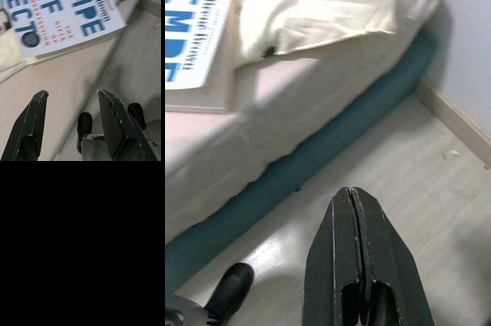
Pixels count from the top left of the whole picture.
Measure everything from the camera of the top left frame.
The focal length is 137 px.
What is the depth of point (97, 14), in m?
0.263
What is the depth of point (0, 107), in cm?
31.1
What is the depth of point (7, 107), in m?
0.310
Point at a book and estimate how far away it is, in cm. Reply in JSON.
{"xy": [65, 24], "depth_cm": 26.3}
